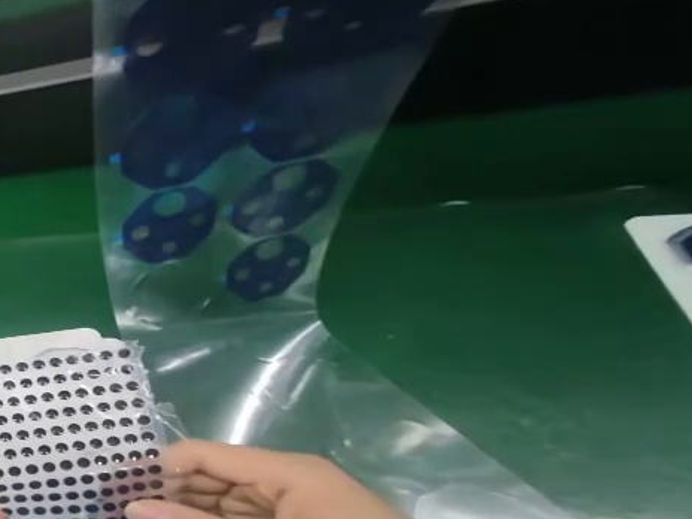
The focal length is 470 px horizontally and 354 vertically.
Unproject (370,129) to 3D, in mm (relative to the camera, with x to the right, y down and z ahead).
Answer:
(12, -75, 303)

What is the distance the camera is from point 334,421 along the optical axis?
334 mm

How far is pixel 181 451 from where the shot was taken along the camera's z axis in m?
0.223

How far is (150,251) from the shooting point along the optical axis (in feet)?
0.895

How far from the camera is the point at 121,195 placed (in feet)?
0.805

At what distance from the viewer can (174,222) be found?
27.4 centimetres

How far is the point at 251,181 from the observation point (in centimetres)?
28.7

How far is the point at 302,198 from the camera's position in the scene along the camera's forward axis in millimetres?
316

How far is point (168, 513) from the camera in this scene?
20.7 centimetres

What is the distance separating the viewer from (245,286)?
328mm
